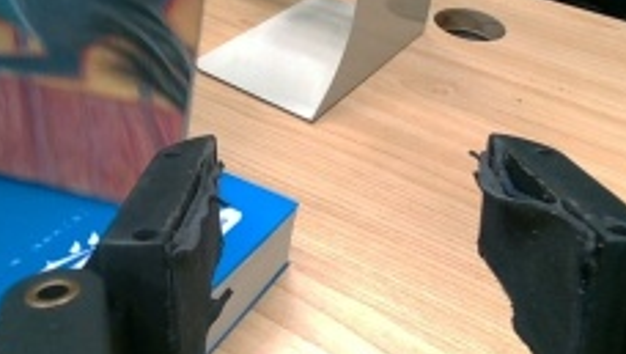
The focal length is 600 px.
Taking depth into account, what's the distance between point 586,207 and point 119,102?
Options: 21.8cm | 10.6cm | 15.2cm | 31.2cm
15.2cm
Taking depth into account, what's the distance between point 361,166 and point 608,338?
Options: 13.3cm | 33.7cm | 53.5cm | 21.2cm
21.2cm
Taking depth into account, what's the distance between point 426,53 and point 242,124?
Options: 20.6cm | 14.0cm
14.0cm
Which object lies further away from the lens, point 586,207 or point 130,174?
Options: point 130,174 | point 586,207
point 130,174
